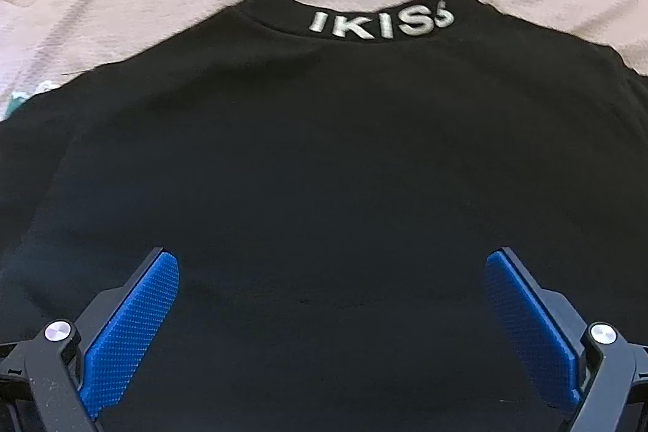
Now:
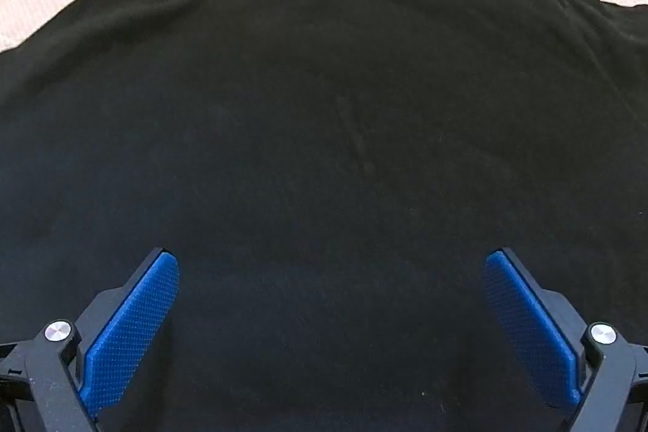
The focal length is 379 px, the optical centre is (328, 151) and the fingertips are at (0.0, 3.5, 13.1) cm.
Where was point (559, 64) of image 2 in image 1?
[618, 143]
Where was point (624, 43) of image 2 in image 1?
out of view
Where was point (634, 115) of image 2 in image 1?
out of view
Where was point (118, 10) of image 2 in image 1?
[243, 47]
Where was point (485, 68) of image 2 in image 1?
[563, 144]
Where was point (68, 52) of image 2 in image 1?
[193, 80]
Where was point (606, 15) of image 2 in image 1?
out of view
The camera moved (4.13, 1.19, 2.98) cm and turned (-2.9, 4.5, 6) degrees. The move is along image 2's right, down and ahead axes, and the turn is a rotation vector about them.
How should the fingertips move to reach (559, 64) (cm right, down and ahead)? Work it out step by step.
Same point in image 1: (618, 143)
Lens distortion: too large to triangulate
Depth by eye ≈ 15.9 cm
Right of the camera ≈ 11.4 cm
Down from the camera ≈ -4.3 cm
Offset = (right, down, depth) - fingertips = (11.4, -4.3, 15.9) - (0.0, 3.5, 13.1) = (11.4, -7.8, 2.8) cm
If I closed now, would that point be between the fingertips? no
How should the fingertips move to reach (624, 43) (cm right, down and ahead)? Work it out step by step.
Same point in image 1: out of view, so can't triangulate
Depth by eye ≈ 16.6 cm
Right of the camera ≈ 17.4 cm
Down from the camera ≈ -6.3 cm
Offset = (right, down, depth) - fingertips = (17.4, -6.3, 16.6) - (0.0, 3.5, 13.1) = (17.4, -9.8, 3.5) cm
If I closed now, would that point be between the fingertips? no
